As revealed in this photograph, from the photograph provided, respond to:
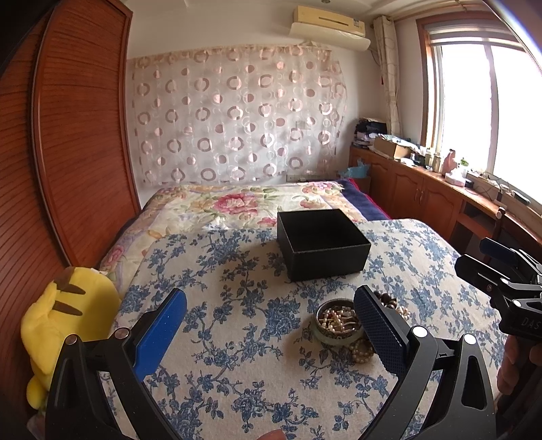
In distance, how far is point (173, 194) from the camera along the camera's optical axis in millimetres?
1285

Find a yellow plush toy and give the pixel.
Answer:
(64, 325)

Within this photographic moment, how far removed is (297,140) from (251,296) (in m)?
2.08

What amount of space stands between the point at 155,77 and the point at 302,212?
86.41 inches

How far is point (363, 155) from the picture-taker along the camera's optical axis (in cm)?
194.6

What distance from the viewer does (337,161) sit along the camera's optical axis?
221.0 cm

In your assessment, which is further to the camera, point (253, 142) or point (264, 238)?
point (253, 142)

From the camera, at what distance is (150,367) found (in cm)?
6.0

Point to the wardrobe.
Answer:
(78,135)

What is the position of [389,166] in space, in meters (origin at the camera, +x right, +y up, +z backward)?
(1.064, 0.572, -1.592)

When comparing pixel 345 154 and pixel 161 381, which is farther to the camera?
pixel 345 154

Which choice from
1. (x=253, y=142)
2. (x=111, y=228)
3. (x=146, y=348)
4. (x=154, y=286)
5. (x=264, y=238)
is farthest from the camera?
(x=253, y=142)

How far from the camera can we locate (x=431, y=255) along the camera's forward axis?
352 millimetres

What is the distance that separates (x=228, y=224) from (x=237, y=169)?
4.099ft

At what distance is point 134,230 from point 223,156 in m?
1.41

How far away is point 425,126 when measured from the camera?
139.6 centimetres

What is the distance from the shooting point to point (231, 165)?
6.812 ft

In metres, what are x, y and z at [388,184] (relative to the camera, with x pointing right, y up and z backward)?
(1.067, 0.414, -1.653)

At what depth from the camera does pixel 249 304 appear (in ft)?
0.90
